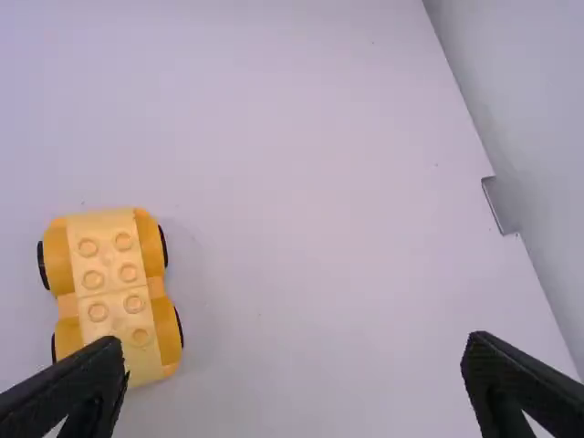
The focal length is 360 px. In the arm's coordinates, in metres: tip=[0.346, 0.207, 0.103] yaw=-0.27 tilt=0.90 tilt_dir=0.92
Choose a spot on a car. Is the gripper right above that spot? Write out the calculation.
Car: pixel (102, 260)
Where the gripper would land: (197, 356)
Offset right in the image: about -0.058 m
Offset up in the image: about 0.043 m
Image right, in the arm's axes = (cos(yaw), sin(yaw)) = (cos(-0.27), sin(-0.27)) = (0.964, -0.267)
Image up, in the arm's axes = (-sin(yaw), cos(yaw)) = (0.267, 0.964)
Move = offset right * image right + offset up * image up = -0.058 * (0.964, -0.267) + 0.043 * (0.267, 0.964) = (-0.044, 0.057) m
New position = tip + move = (0.346, 0.207) + (-0.044, 0.057) = (0.302, 0.264) m
Length of the move = sqrt((-0.044)^2 + 0.057^2) = 0.072 m
Lined up (within 0.02 m)? 0.072 >= 0.02, so no
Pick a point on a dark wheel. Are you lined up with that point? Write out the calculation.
Dark wheel: pixel (39, 245)
Where the gripper would land: (197, 356)
Offset right in the image: about -0.088 m
Offset up in the image: about 0.052 m
Image right, in the arm's axes = (cos(yaw), sin(yaw)) = (cos(-0.27), sin(-0.27)) = (0.964, -0.267)
Image up, in the arm's axes = (-sin(yaw), cos(yaw)) = (0.267, 0.964)
Move = offset right * image right + offset up * image up = -0.088 * (0.964, -0.267) + 0.052 * (0.267, 0.964) = (-0.071, 0.074) m
New position = tip + move = (0.346, 0.207) + (-0.071, 0.074) = (0.275, 0.281) m
Length of the move = sqrt((-0.071)^2 + 0.074^2) = 0.103 m
Lined up (within 0.02 m)? 0.103 >= 0.02, so no
